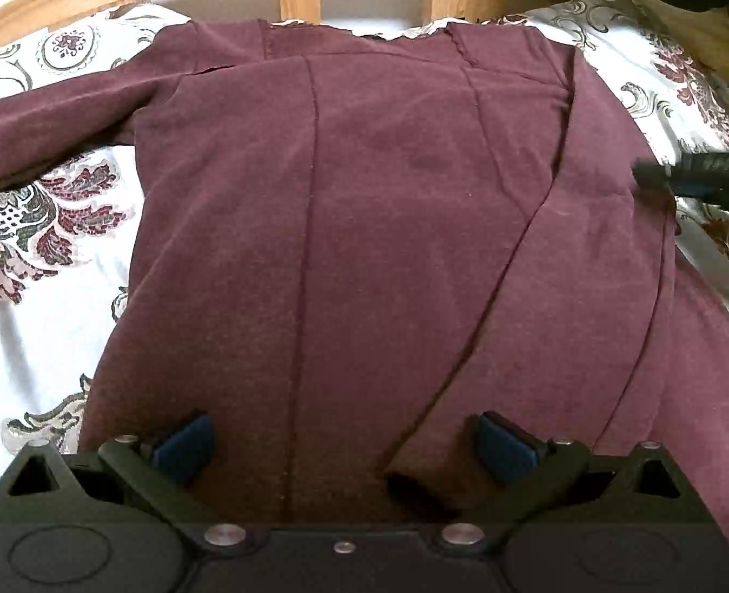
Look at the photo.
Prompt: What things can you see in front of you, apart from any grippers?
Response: I can see a maroon long-sleeved top lying on a white patterned bedspread, with some wooden furniture at the top edge.

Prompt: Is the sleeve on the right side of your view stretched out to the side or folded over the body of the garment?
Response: It is folded over the body of the garment.

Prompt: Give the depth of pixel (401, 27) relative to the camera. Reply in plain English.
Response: Along the camera's viewing axis, pixel (401, 27) is 43.4 centimeters out.

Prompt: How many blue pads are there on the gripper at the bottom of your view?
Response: Two blue pads.

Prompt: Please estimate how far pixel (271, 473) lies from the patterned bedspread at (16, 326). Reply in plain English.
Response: Straight-line distance, pixel (271, 473) to the patterned bedspread at (16, 326): 14.1 centimeters.

